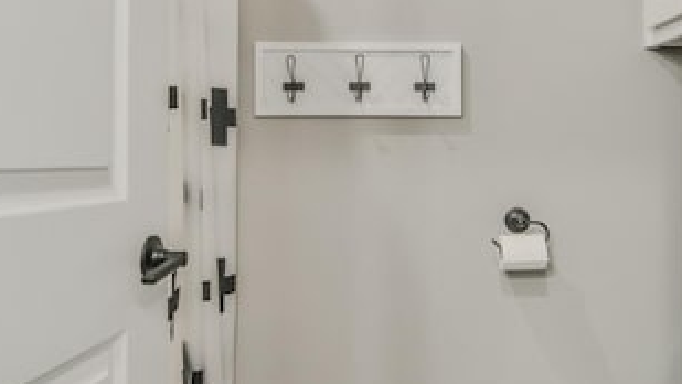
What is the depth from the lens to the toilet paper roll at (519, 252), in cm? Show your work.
Edge pixels: (494, 242), (548, 242)
Actual size across the line of sight ≈ 14.4 cm
Size in the image = 548 − 494 = 54 px
Focal length ≈ 610 px
Distance from the camera = focal length × actual size ÷ size in the image = 610 × 14.4 ÷ 54 = 162.7 cm
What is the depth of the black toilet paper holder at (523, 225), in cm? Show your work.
Edge pixels: (502, 220), (550, 229)
Actual size across the line of sight ≈ 13.4 cm
Size in the image = √((550 − 502)² + (229 − 220)²) = 49 px
Distance from the camera = focal length × actual size ÷ size in the image = 610 × 13.4 ÷ 49 = 166.8 cm
